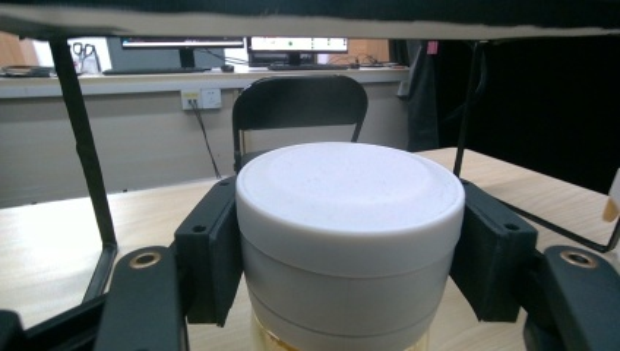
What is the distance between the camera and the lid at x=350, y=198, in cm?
6.9

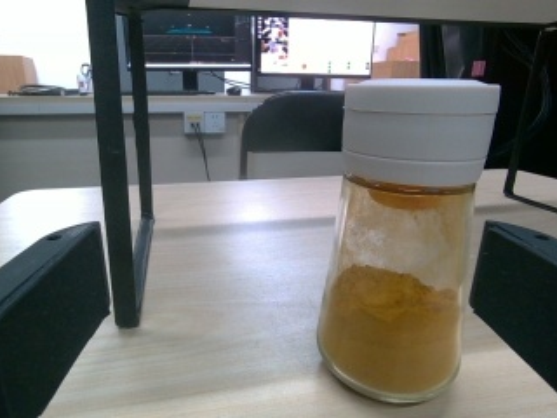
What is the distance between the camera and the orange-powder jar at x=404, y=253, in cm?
15.3

